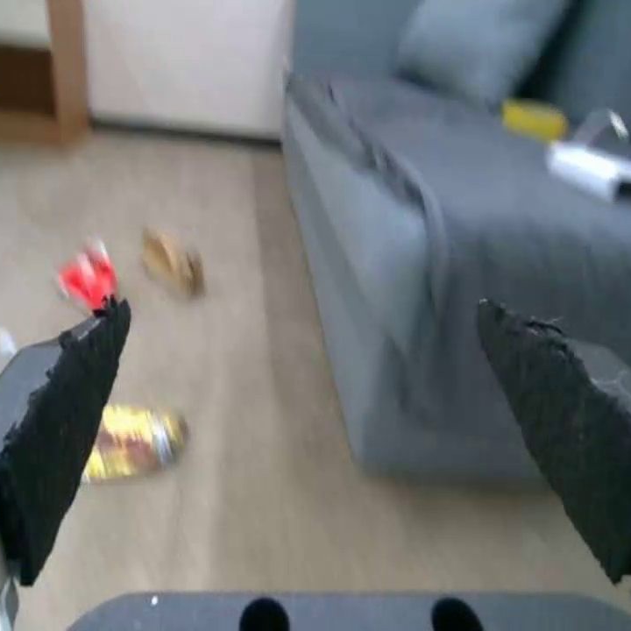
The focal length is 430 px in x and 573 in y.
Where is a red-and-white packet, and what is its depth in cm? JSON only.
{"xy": [86, 278], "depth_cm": 84.0}
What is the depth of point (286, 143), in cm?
148.0
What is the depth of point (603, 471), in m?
0.085
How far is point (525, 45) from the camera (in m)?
1.025
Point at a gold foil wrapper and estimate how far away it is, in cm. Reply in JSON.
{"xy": [133, 443], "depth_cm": 59.0}
